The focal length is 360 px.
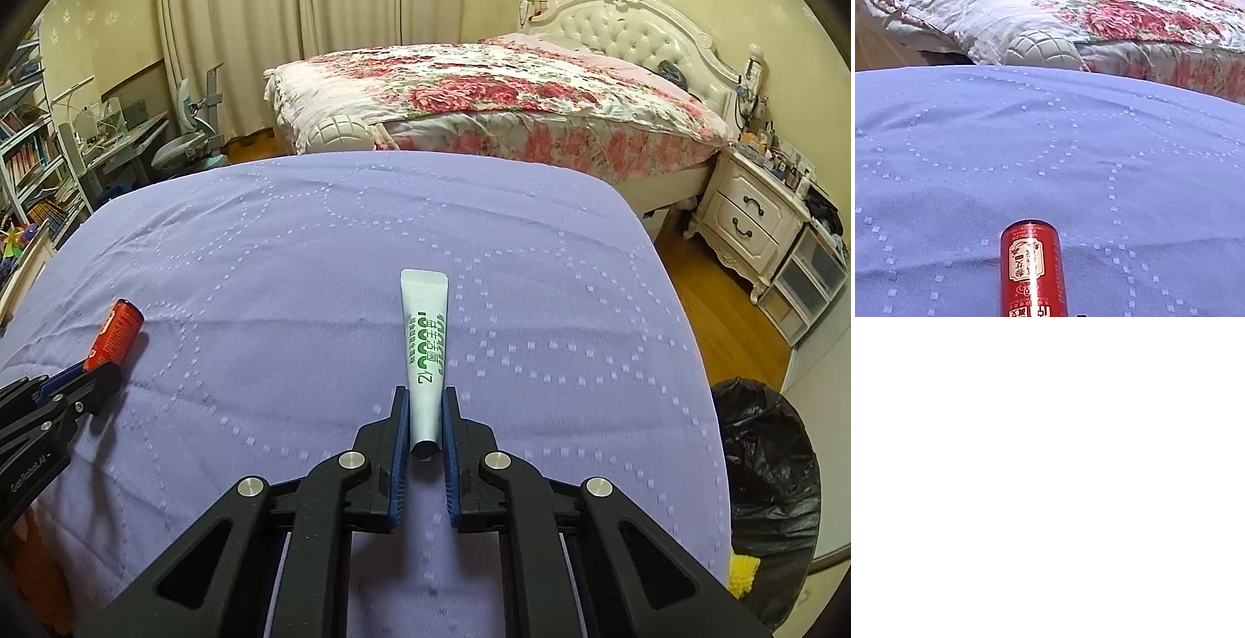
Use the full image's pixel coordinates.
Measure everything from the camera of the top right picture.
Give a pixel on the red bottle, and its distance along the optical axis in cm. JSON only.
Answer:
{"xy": [1034, 285], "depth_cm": 11.1}

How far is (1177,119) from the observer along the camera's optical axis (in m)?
0.29

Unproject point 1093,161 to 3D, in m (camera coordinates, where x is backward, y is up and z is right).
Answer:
(-0.221, -0.002, 0.027)

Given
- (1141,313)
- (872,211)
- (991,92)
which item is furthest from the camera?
(991,92)

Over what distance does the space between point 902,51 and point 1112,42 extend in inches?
16.89

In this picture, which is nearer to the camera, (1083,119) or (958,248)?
(958,248)

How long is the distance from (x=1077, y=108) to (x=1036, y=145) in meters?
0.06

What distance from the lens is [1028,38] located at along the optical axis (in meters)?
0.40

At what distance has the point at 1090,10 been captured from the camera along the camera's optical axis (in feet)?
1.83

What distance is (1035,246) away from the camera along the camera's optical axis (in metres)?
0.12

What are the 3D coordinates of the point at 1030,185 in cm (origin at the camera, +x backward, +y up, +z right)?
(-19.4, -1.5, -1.1)

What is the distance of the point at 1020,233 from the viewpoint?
0.13 m

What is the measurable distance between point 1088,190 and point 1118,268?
0.178 ft

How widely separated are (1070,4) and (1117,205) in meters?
0.45

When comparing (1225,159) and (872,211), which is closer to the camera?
(872,211)

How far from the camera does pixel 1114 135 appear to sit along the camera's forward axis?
251 mm

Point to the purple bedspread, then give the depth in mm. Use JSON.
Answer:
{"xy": [856, 214], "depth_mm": 161}

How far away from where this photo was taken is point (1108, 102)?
0.29 m

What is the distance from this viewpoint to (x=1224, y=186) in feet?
0.73
